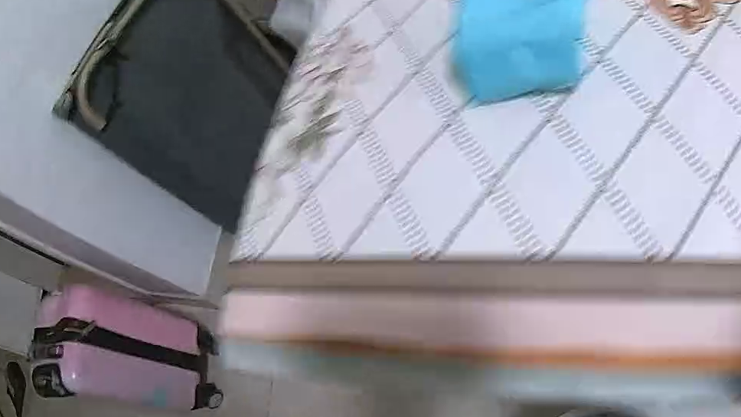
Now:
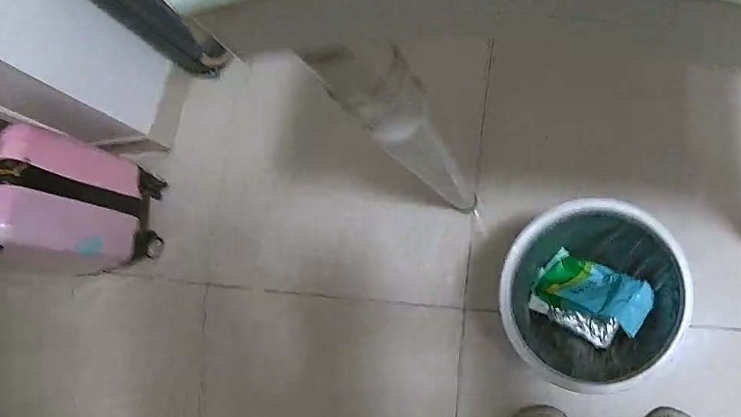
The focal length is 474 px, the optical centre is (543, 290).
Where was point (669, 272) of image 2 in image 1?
out of view
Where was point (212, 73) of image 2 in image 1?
hidden
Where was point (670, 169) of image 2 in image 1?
hidden
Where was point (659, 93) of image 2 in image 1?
hidden
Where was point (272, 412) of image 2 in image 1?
out of view
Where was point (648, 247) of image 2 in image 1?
out of view
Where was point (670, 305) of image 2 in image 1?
out of view
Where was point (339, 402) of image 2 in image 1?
out of view
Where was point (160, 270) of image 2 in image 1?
out of view
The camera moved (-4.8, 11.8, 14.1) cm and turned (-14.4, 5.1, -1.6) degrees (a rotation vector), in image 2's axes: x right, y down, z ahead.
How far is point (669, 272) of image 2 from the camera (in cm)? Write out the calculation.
In image 1: out of view, so can't triangulate
Estimated depth ≈ 66.1 cm
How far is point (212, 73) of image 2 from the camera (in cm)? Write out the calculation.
In image 1: hidden, so can't triangulate
Estimated depth ≈ 91.6 cm
